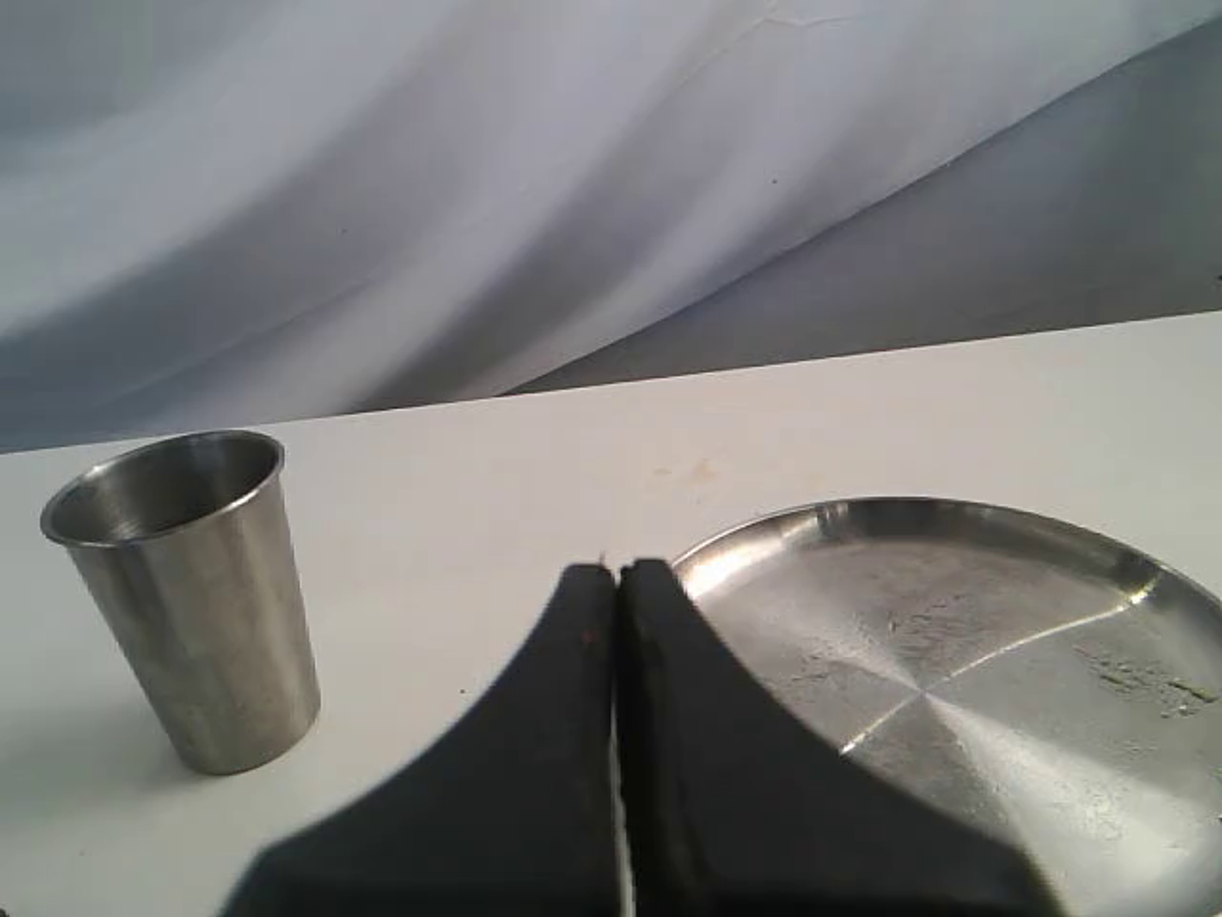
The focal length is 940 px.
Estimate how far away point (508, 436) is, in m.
0.64
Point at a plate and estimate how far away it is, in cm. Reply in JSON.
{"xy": [953, 652], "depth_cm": 38.3}
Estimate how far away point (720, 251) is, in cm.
89.0
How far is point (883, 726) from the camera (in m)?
0.35
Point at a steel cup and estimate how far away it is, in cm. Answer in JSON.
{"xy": [188, 595], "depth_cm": 32.6}
